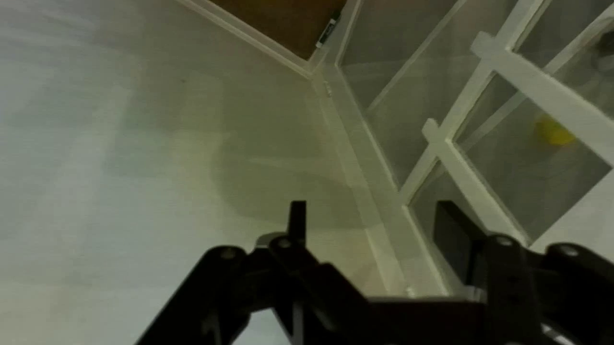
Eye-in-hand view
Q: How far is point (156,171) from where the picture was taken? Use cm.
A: approximately 43.7 cm
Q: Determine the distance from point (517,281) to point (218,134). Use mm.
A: approximately 529 mm
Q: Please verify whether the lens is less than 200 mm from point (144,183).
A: no
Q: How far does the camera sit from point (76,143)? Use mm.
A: approximately 392 mm
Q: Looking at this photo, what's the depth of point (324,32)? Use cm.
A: approximately 108.4 cm
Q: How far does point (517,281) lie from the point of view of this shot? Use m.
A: approximately 0.094 m
